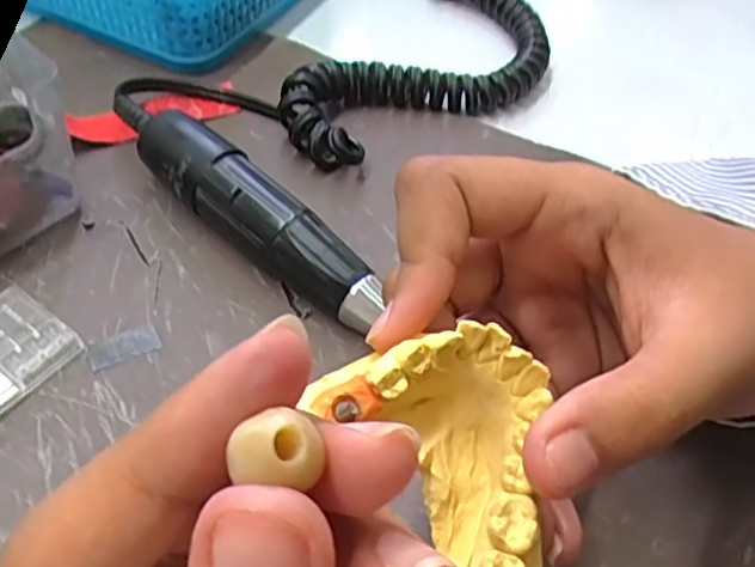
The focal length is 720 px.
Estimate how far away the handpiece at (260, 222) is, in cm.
25.9
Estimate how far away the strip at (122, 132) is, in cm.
30.7
